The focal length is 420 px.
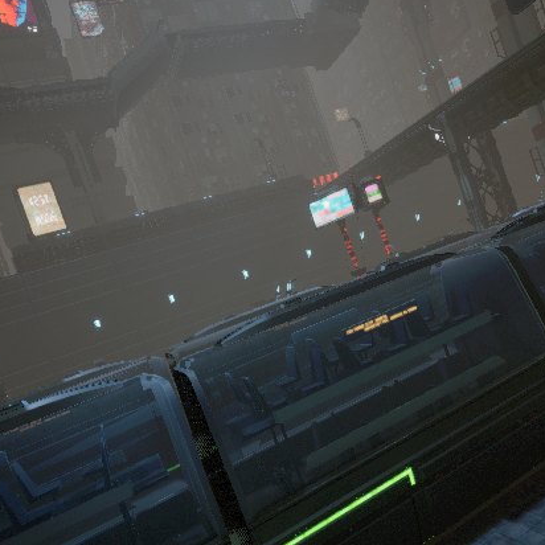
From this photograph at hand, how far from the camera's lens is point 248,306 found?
3305 centimetres

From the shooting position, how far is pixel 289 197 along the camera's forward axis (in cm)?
3661

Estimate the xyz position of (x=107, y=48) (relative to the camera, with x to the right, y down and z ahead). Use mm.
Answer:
(-21984, -29433, 57391)

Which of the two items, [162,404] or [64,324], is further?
[64,324]

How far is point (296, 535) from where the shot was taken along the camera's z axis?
22.8 feet

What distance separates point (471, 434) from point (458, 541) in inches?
80.3

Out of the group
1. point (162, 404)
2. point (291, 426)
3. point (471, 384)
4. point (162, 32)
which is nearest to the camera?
point (162, 404)

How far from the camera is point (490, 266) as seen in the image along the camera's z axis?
10666 mm

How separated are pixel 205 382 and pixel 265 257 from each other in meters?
20.2

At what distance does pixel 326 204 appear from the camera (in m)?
23.1

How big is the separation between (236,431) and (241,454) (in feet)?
18.6

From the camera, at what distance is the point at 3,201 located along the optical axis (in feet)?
122

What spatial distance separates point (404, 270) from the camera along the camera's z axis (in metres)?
10.0

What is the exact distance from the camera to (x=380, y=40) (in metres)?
80.2

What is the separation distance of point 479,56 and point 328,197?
5702 centimetres

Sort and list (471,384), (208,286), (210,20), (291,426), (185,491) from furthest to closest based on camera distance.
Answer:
(210,20), (208,286), (471,384), (291,426), (185,491)

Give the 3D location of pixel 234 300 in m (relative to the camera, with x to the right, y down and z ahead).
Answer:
(-3.01, 2.33, 32.72)

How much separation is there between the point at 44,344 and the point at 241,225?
55.0 ft

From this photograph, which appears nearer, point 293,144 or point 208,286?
point 208,286

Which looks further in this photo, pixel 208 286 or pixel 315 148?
pixel 315 148

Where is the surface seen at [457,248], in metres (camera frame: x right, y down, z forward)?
(17.93, -2.20, 42.58)

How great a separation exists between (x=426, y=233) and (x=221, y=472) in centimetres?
3788

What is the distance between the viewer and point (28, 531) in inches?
223
